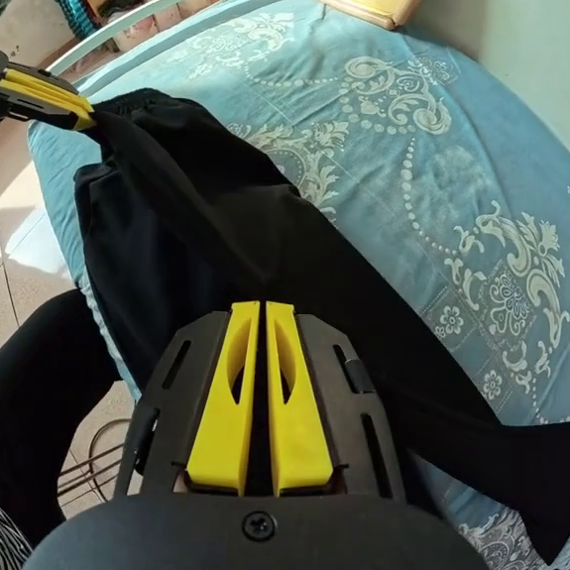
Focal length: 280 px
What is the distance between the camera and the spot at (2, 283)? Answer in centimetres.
Approximately 116.4 centimetres.

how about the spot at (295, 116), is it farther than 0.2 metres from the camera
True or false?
True

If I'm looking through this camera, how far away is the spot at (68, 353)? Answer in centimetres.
That's 35.7 centimetres.

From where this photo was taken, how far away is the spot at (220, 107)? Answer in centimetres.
Depth: 48.8 centimetres.

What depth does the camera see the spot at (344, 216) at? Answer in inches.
It's 16.4 inches away.

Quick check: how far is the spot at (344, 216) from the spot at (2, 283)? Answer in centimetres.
Roughly 197.5 centimetres.

